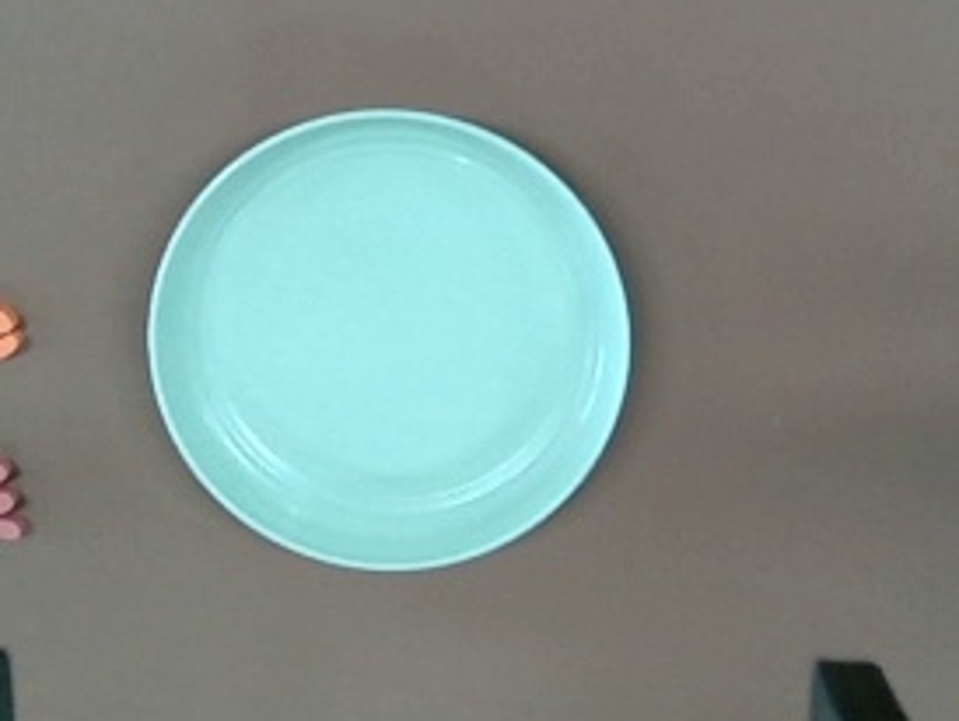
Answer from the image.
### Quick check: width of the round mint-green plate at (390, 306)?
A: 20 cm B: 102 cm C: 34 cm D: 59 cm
A

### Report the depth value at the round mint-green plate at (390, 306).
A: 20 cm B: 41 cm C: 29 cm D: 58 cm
D

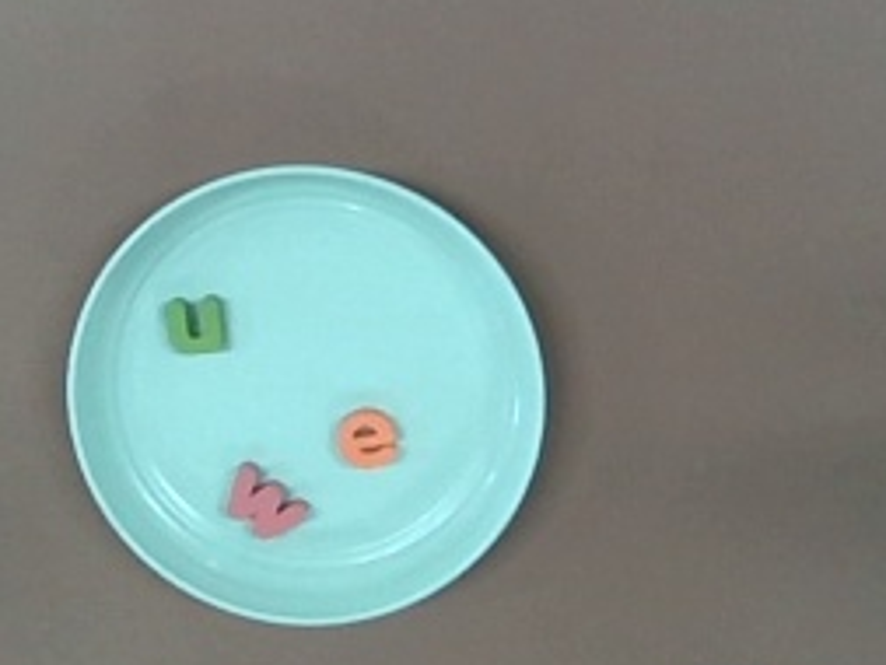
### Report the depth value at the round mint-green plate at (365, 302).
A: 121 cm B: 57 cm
B

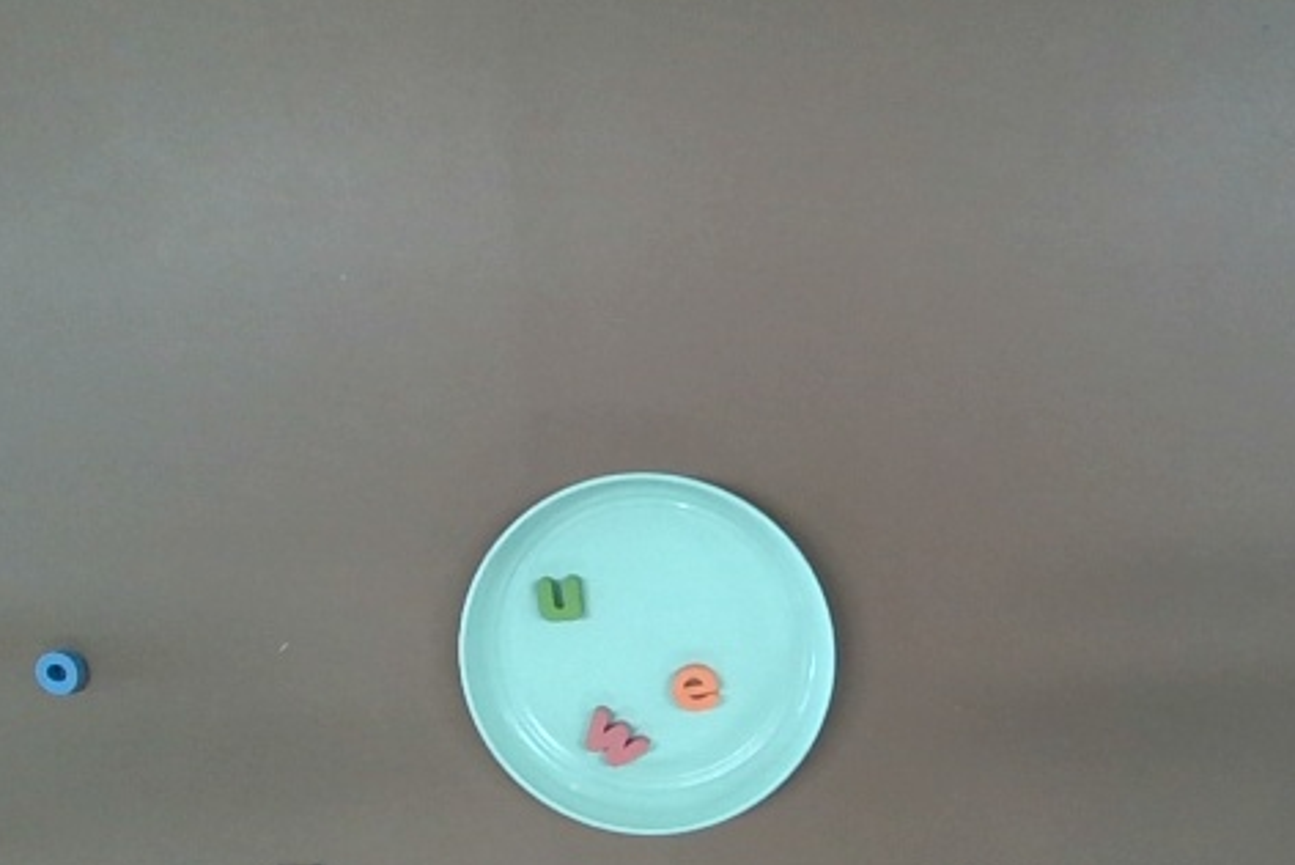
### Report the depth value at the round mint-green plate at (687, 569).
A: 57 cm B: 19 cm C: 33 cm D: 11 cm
A

